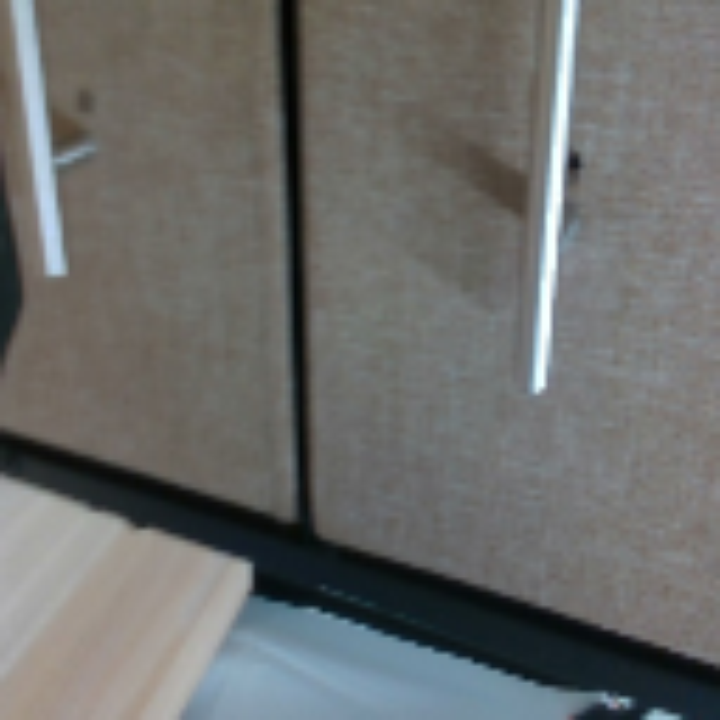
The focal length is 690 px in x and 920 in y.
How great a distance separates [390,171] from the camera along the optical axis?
10.55 inches

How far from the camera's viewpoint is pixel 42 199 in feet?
1.063

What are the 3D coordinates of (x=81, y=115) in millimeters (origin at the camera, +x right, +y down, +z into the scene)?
(-127, -83, 319)

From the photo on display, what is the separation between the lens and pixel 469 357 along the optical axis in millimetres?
281

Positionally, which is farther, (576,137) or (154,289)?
(154,289)

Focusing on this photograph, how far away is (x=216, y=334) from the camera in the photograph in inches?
13.09

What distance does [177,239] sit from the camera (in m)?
0.322

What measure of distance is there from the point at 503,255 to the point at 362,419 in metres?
0.089

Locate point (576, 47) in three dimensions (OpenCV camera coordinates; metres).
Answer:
(0.068, -0.074, 0.222)

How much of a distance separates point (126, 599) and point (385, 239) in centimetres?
48.4

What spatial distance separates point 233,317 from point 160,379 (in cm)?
5.8

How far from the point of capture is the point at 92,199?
333 mm

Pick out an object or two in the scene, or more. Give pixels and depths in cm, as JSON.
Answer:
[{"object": "table", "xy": [98, 604], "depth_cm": 61.9}]

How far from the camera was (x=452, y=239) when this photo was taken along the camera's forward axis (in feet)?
0.877

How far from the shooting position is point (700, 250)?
0.756ft

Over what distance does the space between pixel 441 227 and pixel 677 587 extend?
5.62 inches
